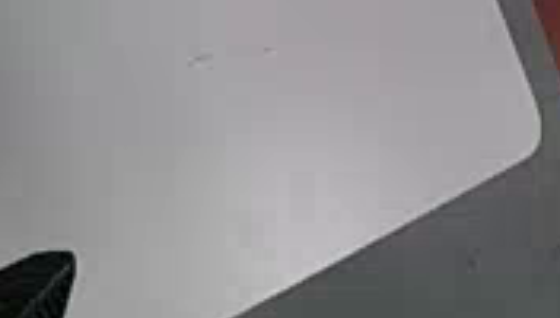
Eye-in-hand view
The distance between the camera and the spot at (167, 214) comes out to 369mm.
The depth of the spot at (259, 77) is 419mm.
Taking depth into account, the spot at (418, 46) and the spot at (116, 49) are 241mm apart.
